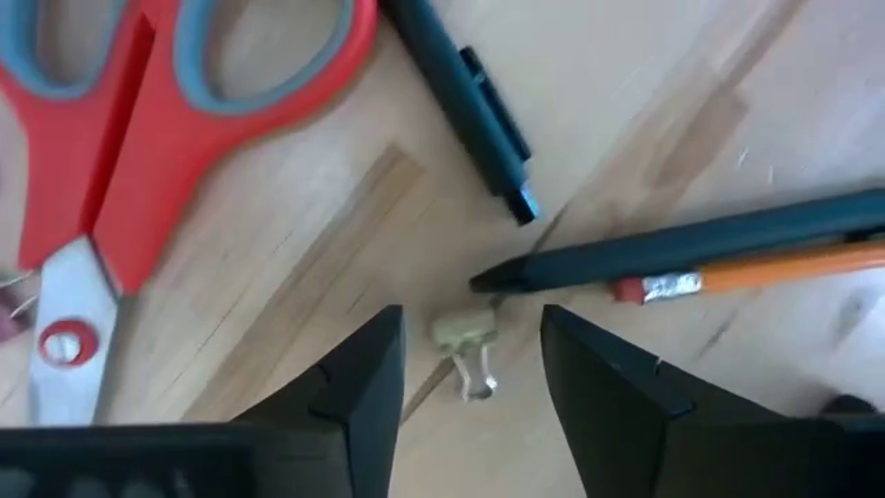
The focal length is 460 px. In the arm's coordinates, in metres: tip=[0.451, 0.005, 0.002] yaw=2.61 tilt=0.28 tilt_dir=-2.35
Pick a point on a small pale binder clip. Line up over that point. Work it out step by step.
Small pale binder clip: at (466, 340)
Going straight down, the gripper lands at: (482, 323)
Error right in the image ≈ -0.004 m
Error up in the image ≈ -0.005 m
Image right, in the arm's axes = (cos(yaw), sin(yaw)) = (cos(2.61), sin(2.61)) = (-0.862, 0.507)
Image up, in the arm's axes = (-sin(yaw), cos(yaw)) = (-0.507, -0.862)
Move = error right × image right + error up × image up = -0.004 × (-0.862, 0.507) + (-0.005) × (-0.507, -0.862) = (0.006, 0.002) m
New position = tip + move = (0.451, 0.005) + (0.006, 0.002) = (0.457, 0.007) m
Length of the move = √(0.006² + 0.002²) = 0.006 m
Lined up before moving (within 0.02 m)? 0.006 < 0.02, so yes
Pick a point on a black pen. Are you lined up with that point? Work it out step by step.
Black pen: at (692, 246)
Going straight down, the gripper lands at: (482, 323)
Error right in the image ≈ 0.050 m
Error up in the image ≈ 0.019 m
Image right, in the arm's axes = (cos(yaw), sin(yaw)) = (cos(2.61), sin(2.61)) = (-0.862, 0.507)
Image up, in the arm's axes = (-sin(yaw), cos(yaw)) = (-0.507, -0.862)
Move = error right × image right + error up × image up = 0.050 × (-0.862, 0.507) + 0.019 × (-0.507, -0.862) = (-0.053, 0.009) m
New position = tip + move = (0.451, 0.005) + (-0.053, 0.009) = (0.398, 0.014) m
Length of the move = √((-0.053)² + 0.009²) = 0.054 m
Lined up (within 0.02 m)? 0.054 ≥ 0.02, so no
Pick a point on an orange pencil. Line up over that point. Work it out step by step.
Orange pencil: at (775, 271)
Going straight down, the gripper lands at: (482, 323)
Error right in the image ≈ 0.074 m
Error up in the image ≈ 0.013 m
Image right, in the arm's axes = (cos(yaw), sin(yaw)) = (cos(2.61), sin(2.61)) = (-0.862, 0.507)
Image up, in the arm's axes = (-sin(yaw), cos(yaw)) = (-0.507, -0.862)
Move = error right × image right + error up × image up = 0.074 × (-0.862, 0.507) + 0.013 × (-0.507, -0.862) = (-0.070, 0.026) m
New position = tip + move = (0.451, 0.005) + (-0.070, 0.026) = (0.381, 0.031) m
Length of the move = √((-0.070)² + 0.026²) = 0.075 m
Lined up before moving (within 0.02 m)? 0.075 ≥ 0.02, so no
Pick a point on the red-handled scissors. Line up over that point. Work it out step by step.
Red-handled scissors: at (154, 154)
Going straight down, the gripper lands at: (482, 323)
Error right in the image ≈ -0.072 m
Error up in the image ≈ 0.039 m
Image right, in the arm's axes = (cos(yaw), sin(yaw)) = (cos(2.61), sin(2.61)) = (-0.862, 0.507)
Image up, in the arm's axes = (-sin(yaw), cos(yaw)) = (-0.507, -0.862)
Move = error right × image right + error up × image up = -0.072 × (-0.862, 0.507) + 0.039 × (-0.507, -0.862) = (0.042, -0.070) m
New position = tip + move = (0.451, 0.005) + (0.042, -0.070) = (0.493, -0.065) m
Length of the move = √(0.042² + (-0.070)²) = 0.082 m
Lined up before moving (within 0.02 m)? 0.082 ≥ 0.02, so no
